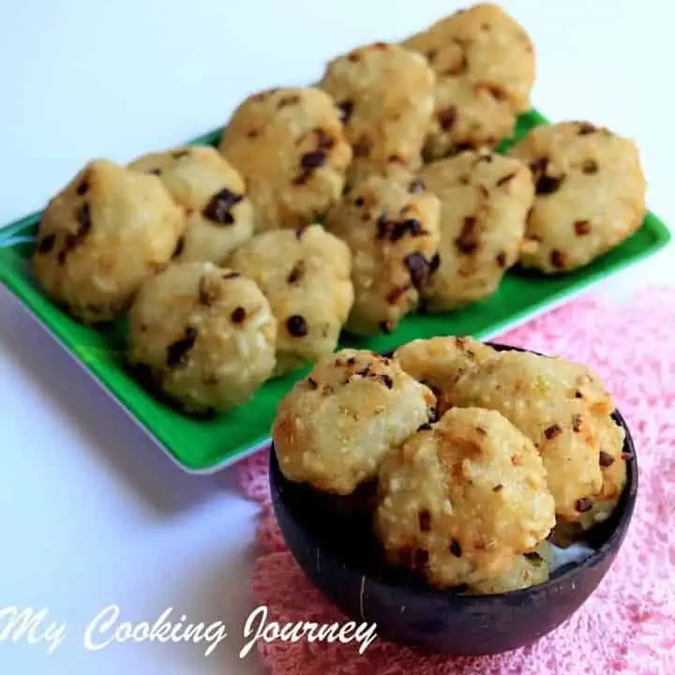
estimated depth of the spot at (667, 559): 626 mm
estimated depth of the dark coconut shell bowl at pixel (416, 601): 542 mm
estimated depth of the spot at (144, 306): 696 mm
estimated depth of the bowl rim at pixel (517, 593): 540 mm
estimated depth of the spot at (322, 119): 757 mm
